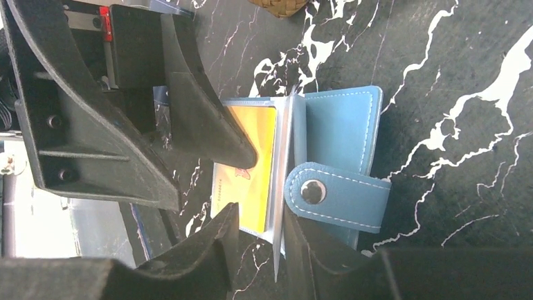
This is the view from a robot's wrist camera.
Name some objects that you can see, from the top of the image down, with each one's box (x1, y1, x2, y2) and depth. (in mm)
1. blue leather wallet: [284, 86, 390, 248], 123 mm
2. yellow card: [210, 106, 276, 233], 206 mm

